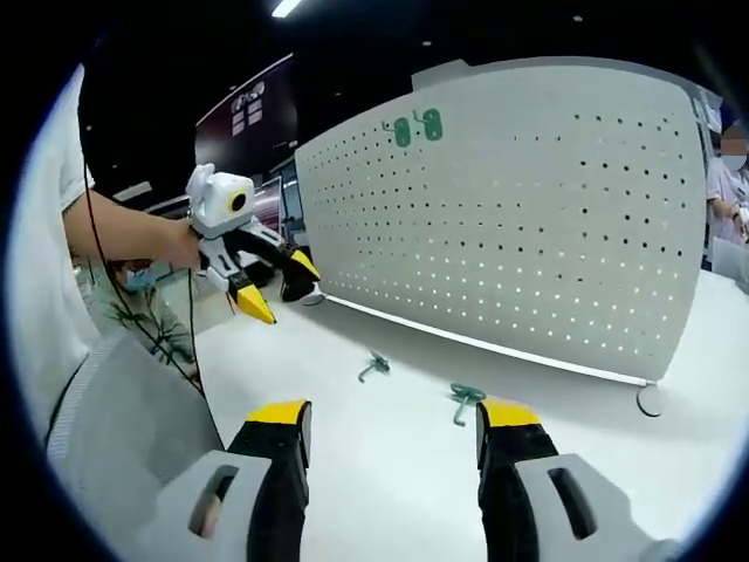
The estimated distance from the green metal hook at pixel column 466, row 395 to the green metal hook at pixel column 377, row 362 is 13.8 centimetres.
